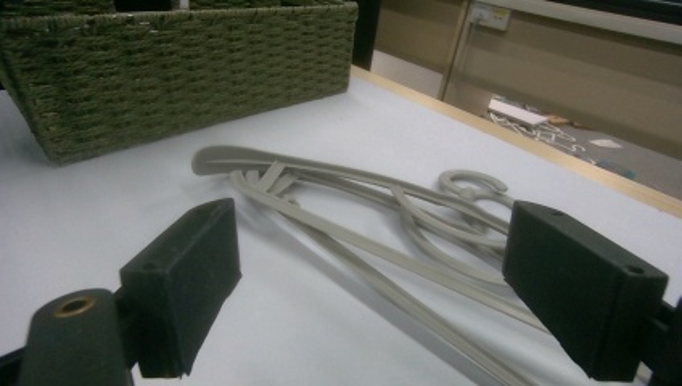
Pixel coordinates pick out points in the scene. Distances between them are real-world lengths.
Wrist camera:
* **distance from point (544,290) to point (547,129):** 244 centimetres
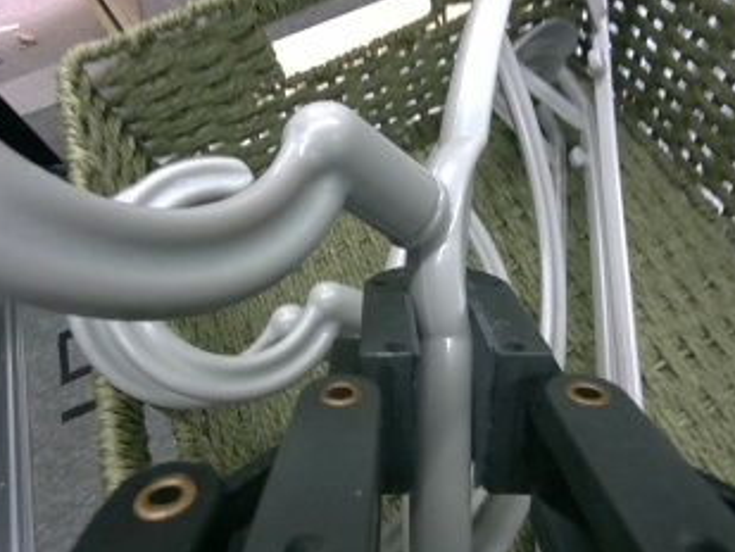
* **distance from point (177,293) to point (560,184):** 23 centimetres
